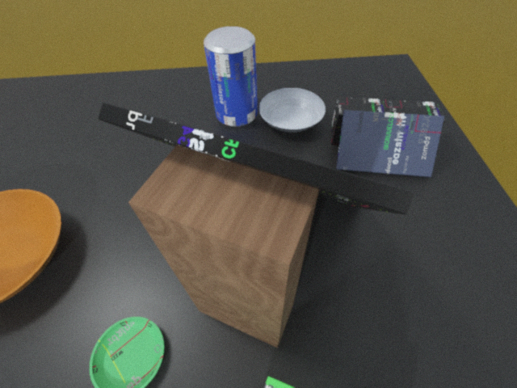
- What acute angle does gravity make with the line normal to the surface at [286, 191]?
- 0°.
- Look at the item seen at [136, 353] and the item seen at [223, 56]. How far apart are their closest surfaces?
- 288 mm.
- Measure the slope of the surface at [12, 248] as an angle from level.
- 0°.
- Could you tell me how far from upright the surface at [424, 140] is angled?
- 38°.
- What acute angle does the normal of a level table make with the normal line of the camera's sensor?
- 37°.
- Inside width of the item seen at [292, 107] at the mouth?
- 96 mm.
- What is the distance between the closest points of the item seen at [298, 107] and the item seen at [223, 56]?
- 5 mm.
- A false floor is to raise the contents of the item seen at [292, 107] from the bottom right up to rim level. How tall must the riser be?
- 20 mm.
